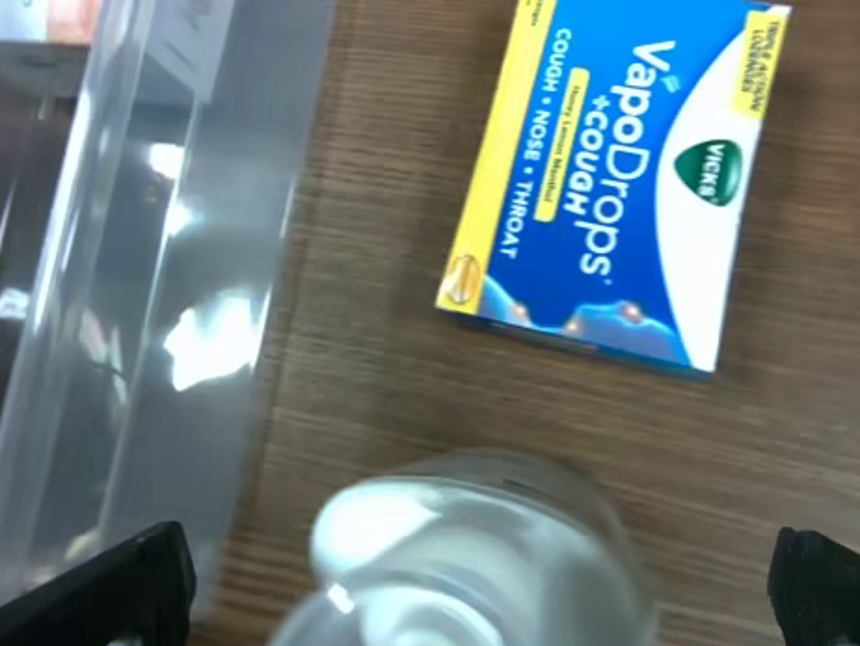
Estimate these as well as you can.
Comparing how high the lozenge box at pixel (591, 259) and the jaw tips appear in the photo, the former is higher.
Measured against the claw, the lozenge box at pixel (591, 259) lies right.
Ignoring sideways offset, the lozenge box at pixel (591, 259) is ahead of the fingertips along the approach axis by 4 inches.
